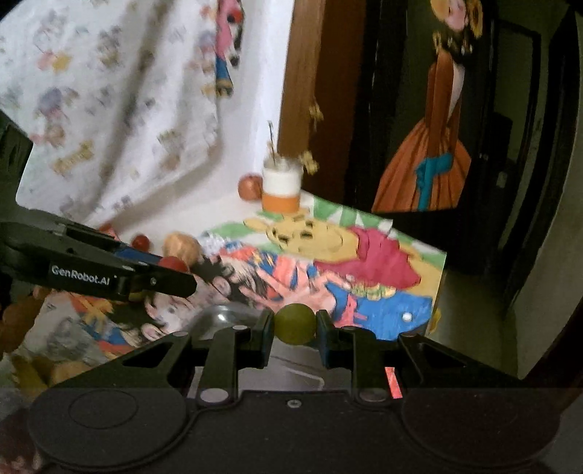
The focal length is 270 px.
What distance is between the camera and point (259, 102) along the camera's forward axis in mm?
561

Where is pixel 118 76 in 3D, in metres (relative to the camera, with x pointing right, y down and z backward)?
(-0.256, -0.254, -0.271)

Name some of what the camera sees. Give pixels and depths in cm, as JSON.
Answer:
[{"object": "green fruit", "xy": [294, 323], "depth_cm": 13.0}]

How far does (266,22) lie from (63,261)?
2.091 feet

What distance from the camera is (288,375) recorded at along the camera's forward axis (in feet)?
0.770

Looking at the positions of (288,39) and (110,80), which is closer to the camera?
(110,80)

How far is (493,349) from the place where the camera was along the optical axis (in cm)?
105.3

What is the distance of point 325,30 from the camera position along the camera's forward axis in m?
0.431

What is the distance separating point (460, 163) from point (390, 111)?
19.98 inches

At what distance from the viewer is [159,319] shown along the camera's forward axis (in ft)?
0.906

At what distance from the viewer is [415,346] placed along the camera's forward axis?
7.8cm

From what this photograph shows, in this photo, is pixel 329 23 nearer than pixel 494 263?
Yes

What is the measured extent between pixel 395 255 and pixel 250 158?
1.317ft

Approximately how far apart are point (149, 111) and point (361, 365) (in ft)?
1.534

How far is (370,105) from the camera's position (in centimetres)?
65.8

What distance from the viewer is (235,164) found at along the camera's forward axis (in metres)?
0.596

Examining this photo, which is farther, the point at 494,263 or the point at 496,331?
the point at 494,263

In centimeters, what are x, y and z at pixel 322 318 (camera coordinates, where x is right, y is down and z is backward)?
(1.3, 3.1, -12.4)
